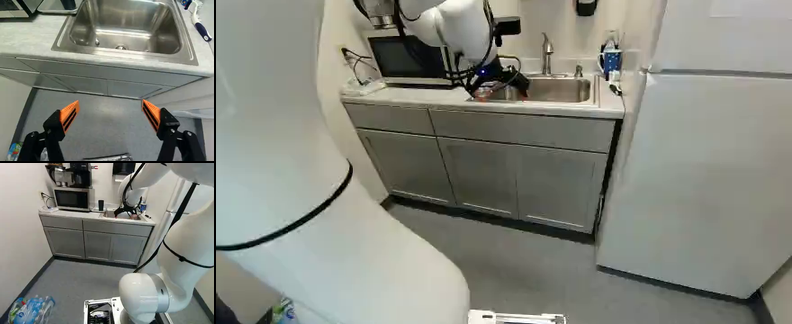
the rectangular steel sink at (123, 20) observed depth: 581 mm
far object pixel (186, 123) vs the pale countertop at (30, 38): pixel (186, 123)
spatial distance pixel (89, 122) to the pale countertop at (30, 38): 945 mm
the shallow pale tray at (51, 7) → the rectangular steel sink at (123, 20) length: 448 mm
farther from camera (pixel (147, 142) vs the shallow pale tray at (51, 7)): pixel (147, 142)
